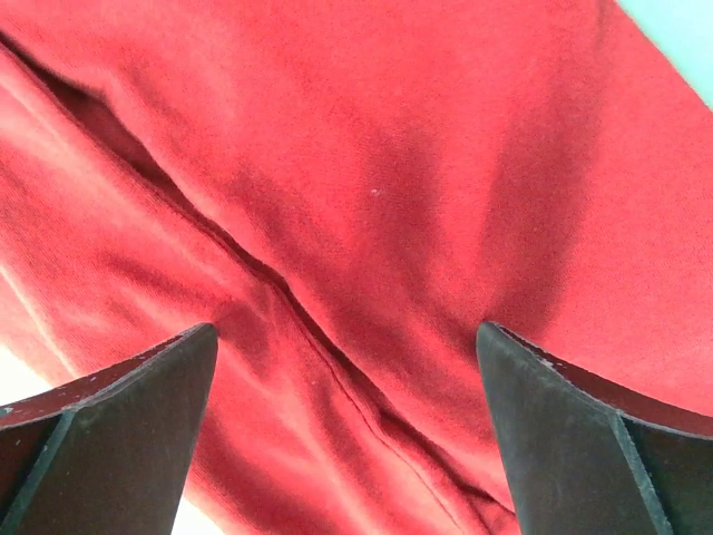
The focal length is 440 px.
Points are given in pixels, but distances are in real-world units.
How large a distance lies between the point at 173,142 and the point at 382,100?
64 mm

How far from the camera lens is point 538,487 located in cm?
10.1

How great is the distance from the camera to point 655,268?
134 mm

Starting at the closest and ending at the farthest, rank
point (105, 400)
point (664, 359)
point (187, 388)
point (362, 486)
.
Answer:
point (105, 400) → point (187, 388) → point (664, 359) → point (362, 486)

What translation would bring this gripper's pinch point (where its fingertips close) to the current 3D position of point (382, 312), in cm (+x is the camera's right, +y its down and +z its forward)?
(1.2, -0.6, -0.3)

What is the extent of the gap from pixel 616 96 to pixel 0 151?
0.607 ft

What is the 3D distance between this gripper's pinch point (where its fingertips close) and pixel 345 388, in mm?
22

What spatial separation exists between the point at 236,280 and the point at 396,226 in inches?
2.17

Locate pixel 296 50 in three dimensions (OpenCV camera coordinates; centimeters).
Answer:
(-1.7, -6.3, 12.4)

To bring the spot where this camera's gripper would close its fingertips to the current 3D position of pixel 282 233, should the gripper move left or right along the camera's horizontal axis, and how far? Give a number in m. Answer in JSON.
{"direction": "left", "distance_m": 0.020}

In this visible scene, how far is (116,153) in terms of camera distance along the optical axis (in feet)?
0.450

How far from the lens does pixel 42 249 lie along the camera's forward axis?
5.55 inches

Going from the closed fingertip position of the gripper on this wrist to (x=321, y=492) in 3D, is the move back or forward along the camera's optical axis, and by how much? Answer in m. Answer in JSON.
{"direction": "forward", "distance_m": 0.024}

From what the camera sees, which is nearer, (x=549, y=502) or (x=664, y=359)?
(x=549, y=502)

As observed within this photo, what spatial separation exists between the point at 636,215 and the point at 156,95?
14.9 centimetres

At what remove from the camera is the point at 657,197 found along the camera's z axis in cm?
12.8

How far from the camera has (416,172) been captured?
13.4 centimetres

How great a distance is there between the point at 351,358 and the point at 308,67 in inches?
3.66

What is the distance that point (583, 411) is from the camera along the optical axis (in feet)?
0.269

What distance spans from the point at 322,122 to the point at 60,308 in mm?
106

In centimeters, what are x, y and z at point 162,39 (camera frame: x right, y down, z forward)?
(-5.6, -6.7, 12.5)

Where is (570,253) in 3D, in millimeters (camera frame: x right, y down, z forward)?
(67, -5, 135)

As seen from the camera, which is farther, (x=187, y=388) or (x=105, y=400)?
(x=187, y=388)

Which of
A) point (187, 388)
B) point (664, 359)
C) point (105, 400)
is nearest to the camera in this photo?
point (105, 400)

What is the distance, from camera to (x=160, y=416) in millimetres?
105

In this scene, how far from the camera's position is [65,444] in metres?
0.070

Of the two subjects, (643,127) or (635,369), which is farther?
(635,369)
